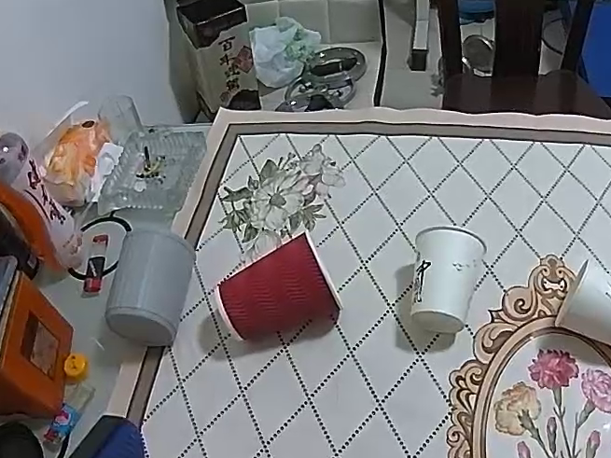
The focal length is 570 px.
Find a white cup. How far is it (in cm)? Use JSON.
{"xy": [441, 277], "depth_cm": 54.7}
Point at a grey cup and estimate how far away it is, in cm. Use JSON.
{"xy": [148, 284], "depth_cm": 55.0}
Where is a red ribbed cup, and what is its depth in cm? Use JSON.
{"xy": [277, 287], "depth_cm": 54.0}
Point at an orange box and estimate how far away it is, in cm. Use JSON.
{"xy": [25, 355], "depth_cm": 49.6}
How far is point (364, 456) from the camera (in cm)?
50.4
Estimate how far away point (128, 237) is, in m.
0.580
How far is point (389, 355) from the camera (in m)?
0.566
